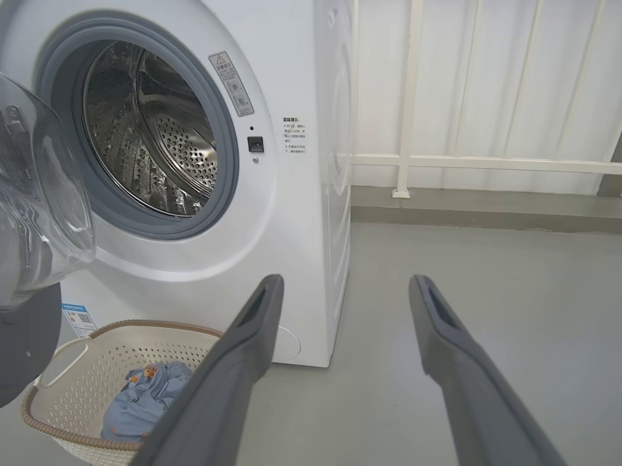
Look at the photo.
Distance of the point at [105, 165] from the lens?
58.4 cm
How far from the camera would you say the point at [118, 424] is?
48.4 cm
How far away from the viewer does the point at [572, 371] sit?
58.8 cm
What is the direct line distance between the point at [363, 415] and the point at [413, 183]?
103.4 cm
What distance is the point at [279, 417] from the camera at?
56.2 cm
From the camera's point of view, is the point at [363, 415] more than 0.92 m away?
no
